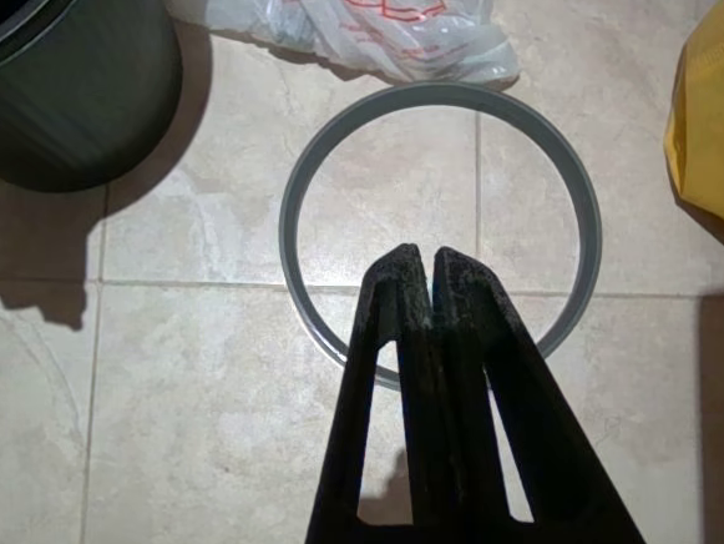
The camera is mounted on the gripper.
1. what depth is the spot at pixel (629, 305) at
(Unit: cm)
63.6
2. What is the depth value of the spot at pixel (349, 222)? (Unit: cm)
65.2
3. Please compute the straight-line distance between the spot at pixel (629, 305) and the spot at pixel (82, 81). (Unit: cm)
43.3
4. What distance is the spot at pixel (187, 72) from the camera at? (Unit: cm)
67.5
5. Range to the spot at pixel (82, 81)? (Unit: cm)
49.2
6. How far does the camera sit from the spot at pixel (586, 247)? (Unit: cm)
64.2
7. Tell me how far into the scene the spot at pixel (19, 386) sits, measured from the camera. (Unit: cm)
63.6
8. Along the viewing direction, how far away is the spot at pixel (383, 26)? (Unit: cm)
61.6
